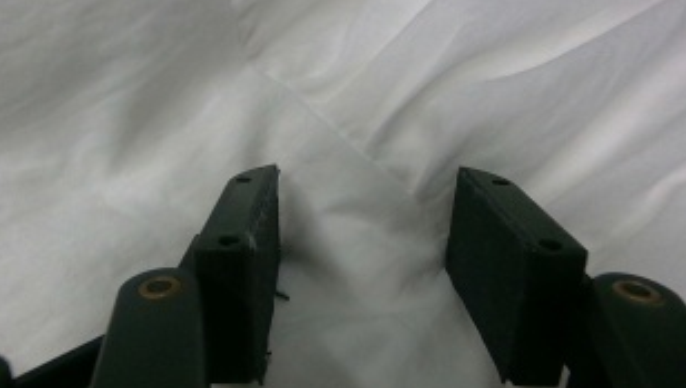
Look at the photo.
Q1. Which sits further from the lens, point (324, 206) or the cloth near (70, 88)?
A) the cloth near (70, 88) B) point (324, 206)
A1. A)

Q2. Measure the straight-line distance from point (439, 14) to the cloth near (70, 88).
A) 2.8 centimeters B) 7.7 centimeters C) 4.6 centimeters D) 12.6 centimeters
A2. D)

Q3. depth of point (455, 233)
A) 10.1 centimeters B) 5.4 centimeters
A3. A)

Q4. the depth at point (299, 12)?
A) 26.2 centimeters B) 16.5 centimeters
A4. B)

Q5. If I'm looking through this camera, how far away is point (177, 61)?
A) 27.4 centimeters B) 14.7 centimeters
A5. B)

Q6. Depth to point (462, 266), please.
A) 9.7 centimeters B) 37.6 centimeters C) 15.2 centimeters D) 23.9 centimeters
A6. A)

